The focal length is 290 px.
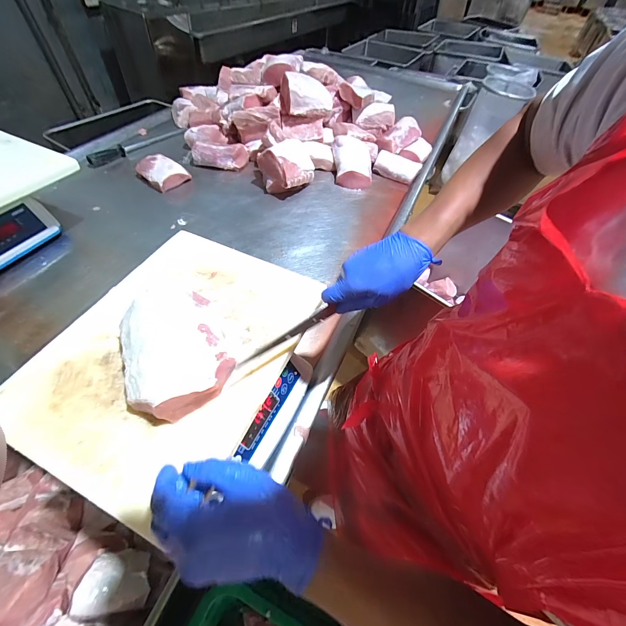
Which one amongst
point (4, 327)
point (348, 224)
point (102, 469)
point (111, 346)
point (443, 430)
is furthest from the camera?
point (348, 224)

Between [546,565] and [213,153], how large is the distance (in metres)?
1.206

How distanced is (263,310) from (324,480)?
3.492ft

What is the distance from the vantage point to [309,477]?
124.3 cm

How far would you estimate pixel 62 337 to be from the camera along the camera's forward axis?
42.7cm

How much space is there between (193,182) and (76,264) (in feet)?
1.497

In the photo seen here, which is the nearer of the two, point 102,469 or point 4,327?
point 102,469

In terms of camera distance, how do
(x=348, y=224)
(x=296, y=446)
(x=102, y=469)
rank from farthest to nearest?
(x=348, y=224) > (x=296, y=446) > (x=102, y=469)

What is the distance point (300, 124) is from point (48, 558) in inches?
54.77

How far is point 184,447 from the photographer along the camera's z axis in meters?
0.347

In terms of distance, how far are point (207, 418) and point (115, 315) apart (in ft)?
0.721

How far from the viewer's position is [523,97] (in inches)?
76.68

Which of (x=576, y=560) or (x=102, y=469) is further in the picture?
(x=102, y=469)

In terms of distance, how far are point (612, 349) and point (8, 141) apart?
1201 mm

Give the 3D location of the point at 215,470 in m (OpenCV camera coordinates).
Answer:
(-0.086, 0.140, 0.266)

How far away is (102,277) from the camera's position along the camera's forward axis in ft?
2.456

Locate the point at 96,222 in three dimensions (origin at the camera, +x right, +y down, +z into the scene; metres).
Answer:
(-0.633, -0.267, 0.866)

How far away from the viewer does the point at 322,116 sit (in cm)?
105.1

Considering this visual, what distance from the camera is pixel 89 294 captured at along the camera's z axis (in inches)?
28.30

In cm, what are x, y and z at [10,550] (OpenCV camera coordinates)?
(-66.8, 52.2, 67.6)

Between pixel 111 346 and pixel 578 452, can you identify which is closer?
pixel 578 452

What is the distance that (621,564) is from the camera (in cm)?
11.0

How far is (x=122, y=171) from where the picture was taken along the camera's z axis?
1.058 meters
